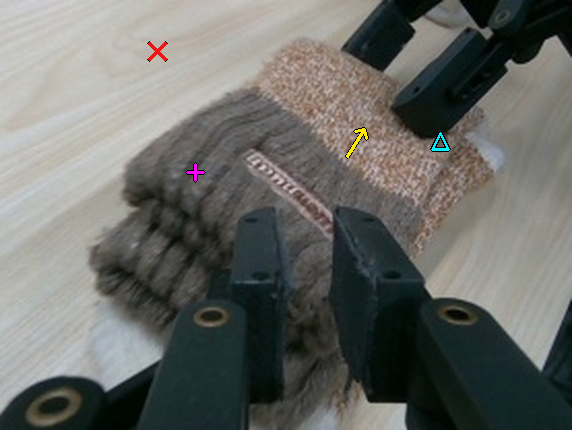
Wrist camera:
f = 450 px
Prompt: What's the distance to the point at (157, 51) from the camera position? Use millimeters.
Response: Estimated at 247 millimetres.

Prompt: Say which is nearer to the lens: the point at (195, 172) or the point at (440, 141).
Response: The point at (195, 172) sits closer.

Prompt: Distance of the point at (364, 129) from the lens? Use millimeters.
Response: Estimated at 173 millimetres.

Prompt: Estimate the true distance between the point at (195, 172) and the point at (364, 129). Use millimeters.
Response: Roughly 76 millimetres.

